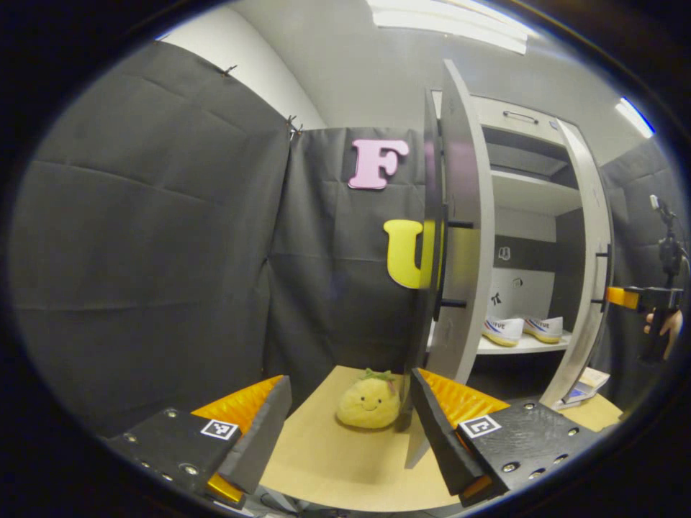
> What depth would a depth sensor at the camera report for pixel (245,263) (cm)?
106.4 cm
> Tell me the distance between the camera and pixel (390,158). [cm]
125.9 cm
> What is the distance between the camera and pixel (399,193) (cm)?
119.1 cm
